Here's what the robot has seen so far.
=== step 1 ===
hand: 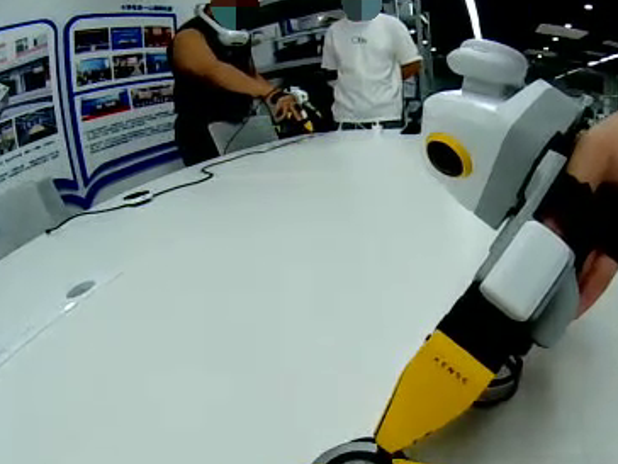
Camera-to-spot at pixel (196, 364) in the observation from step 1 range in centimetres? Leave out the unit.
21
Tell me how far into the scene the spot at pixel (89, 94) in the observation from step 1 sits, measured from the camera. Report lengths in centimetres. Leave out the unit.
184
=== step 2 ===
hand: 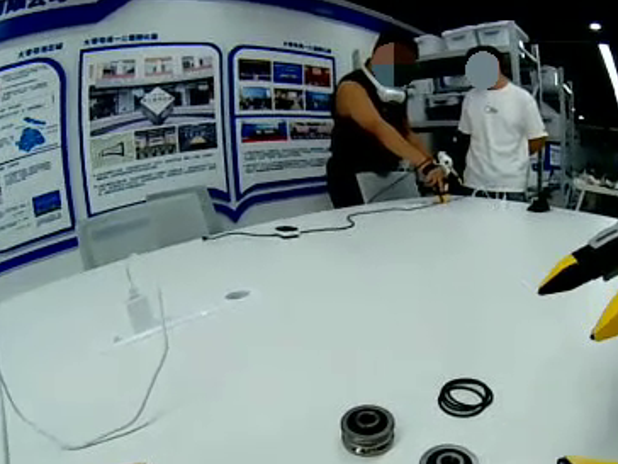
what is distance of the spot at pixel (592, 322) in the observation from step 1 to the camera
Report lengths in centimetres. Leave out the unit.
18
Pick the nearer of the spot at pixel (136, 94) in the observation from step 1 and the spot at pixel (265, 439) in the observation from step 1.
spot at pixel (265, 439) in the observation from step 1
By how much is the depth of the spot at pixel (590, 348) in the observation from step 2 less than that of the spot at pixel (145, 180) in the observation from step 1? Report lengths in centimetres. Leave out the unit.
207
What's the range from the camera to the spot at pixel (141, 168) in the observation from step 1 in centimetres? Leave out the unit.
233
